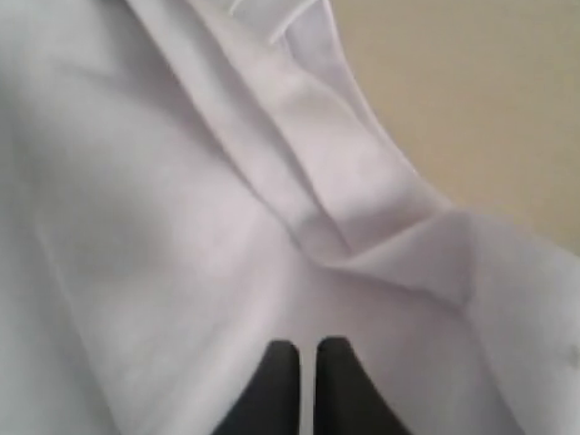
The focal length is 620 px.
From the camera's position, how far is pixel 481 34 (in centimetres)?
18.4

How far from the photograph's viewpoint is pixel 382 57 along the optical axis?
0.186 metres

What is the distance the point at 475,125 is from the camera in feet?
0.585

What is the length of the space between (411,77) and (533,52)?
0.118 ft

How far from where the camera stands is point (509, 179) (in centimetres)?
17.4

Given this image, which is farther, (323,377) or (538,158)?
(538,158)

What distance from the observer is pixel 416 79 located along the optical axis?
0.183 m

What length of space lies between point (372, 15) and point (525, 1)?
4.6cm

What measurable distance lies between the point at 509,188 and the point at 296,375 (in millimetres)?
102

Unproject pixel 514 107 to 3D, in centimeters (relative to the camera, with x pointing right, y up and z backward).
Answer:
(6.5, 3.2, -17.8)

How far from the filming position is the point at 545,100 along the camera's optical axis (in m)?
0.178

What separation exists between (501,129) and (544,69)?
22 millimetres

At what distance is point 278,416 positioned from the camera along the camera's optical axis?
87mm

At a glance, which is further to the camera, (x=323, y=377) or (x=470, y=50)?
(x=470, y=50)

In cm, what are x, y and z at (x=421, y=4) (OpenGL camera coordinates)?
(4.0, 6.5, -18.8)

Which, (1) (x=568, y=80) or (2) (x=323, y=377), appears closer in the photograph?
(2) (x=323, y=377)

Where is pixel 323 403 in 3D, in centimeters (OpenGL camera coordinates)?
(0.5, -2.8, -9.2)

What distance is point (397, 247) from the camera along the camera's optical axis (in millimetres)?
159

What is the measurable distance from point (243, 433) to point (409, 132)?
11.9cm

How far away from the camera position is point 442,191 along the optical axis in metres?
0.176

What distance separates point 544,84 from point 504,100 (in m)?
0.012
